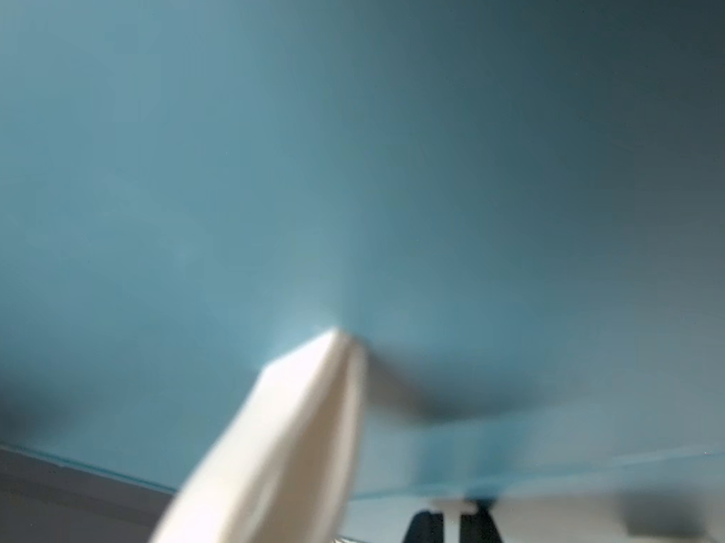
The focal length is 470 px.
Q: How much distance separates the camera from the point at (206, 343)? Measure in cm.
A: About 5.5cm
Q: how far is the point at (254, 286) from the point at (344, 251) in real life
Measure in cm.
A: About 1.0cm
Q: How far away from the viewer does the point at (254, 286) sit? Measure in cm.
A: About 4.6cm
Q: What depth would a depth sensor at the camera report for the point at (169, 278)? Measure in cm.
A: About 4.9cm
